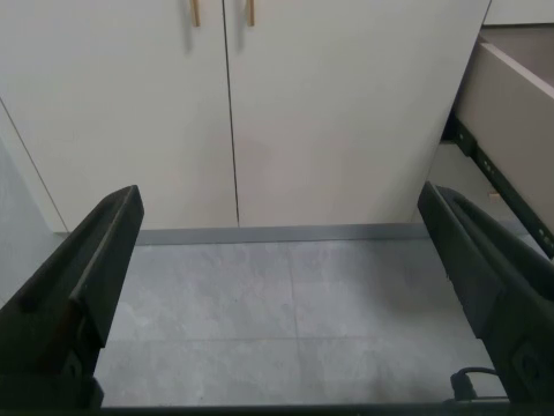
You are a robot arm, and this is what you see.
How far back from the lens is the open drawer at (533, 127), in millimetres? approx. 553 mm
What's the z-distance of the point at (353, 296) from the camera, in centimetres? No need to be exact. approx. 94 cm
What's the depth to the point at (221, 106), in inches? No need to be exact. approx. 27 in
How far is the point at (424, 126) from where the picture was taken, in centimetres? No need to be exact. approx. 75 cm
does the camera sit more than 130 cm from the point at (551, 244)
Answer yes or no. no
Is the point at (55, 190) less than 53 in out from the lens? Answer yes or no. yes
